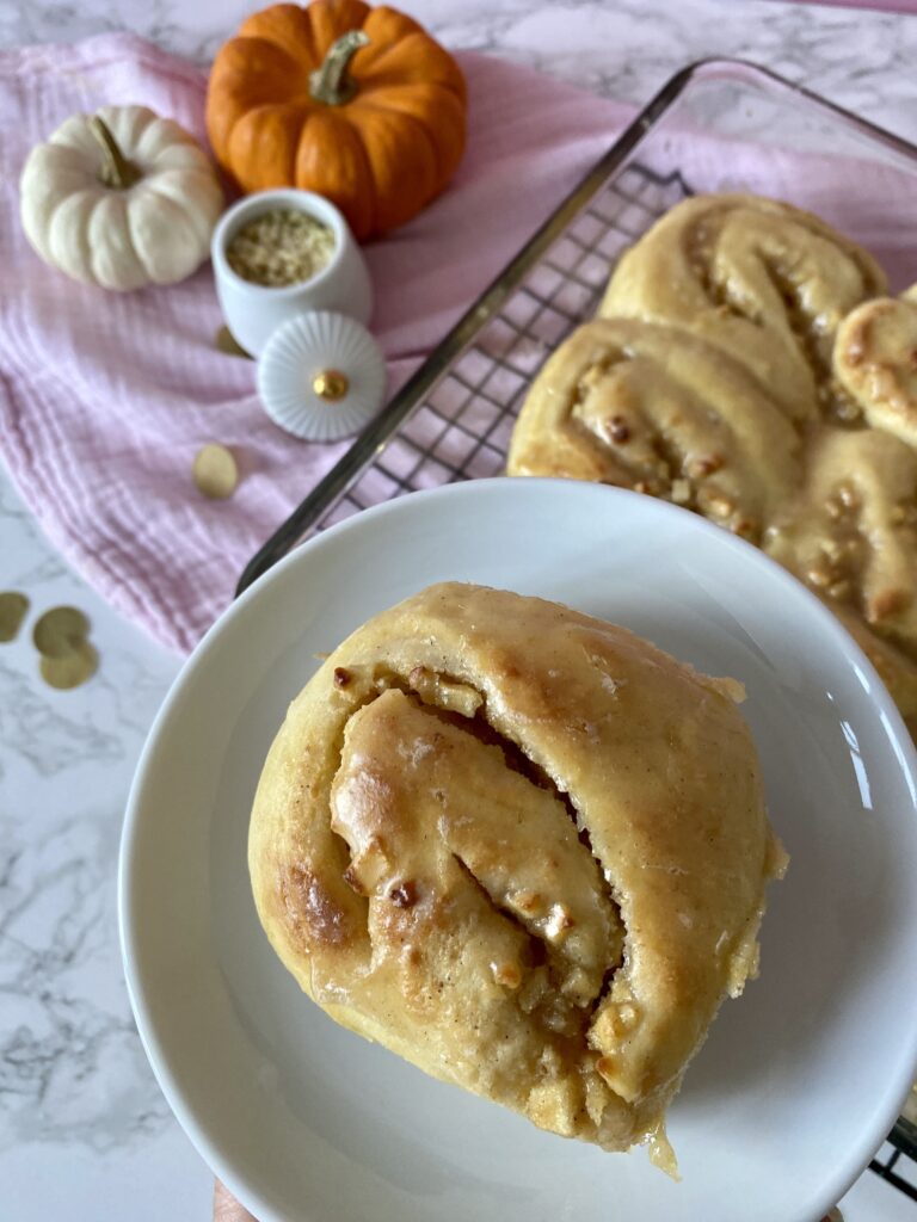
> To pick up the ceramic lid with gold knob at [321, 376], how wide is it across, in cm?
Measured across, the ceramic lid with gold knob at [321, 376] comes to 4.6 cm.
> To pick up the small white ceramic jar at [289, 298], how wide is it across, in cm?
Measured across, the small white ceramic jar at [289, 298] comes to 5.3 cm.
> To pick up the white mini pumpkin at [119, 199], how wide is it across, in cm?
Measured across, the white mini pumpkin at [119, 199] comes to 7.5 cm.
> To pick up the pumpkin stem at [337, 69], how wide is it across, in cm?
Measured across, the pumpkin stem at [337, 69] comes to 1.6 cm.
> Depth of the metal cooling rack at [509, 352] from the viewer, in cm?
Seen from the camera, the metal cooling rack at [509, 352] lies at a depth of 60.8 cm.
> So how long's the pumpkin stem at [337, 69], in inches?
Measured along its longest side, the pumpkin stem at [337, 69] is about 1.2 in.
